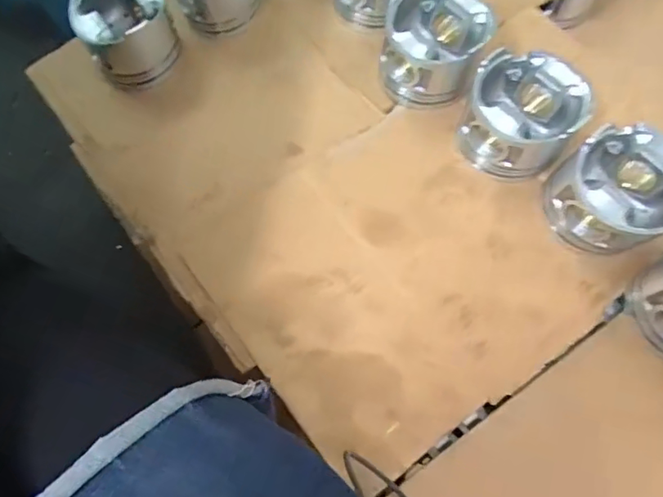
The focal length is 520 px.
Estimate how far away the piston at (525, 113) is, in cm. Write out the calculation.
Edges: (464, 114), (591, 113)
Actual size ≈ 13.8 cm
Size in pixels = √((591 − 464)² + (114 − 113)²) = 127 px
Distance = focal length × actual size / size in pixels = 520 × 13.8 / 127 = 56.5 cm
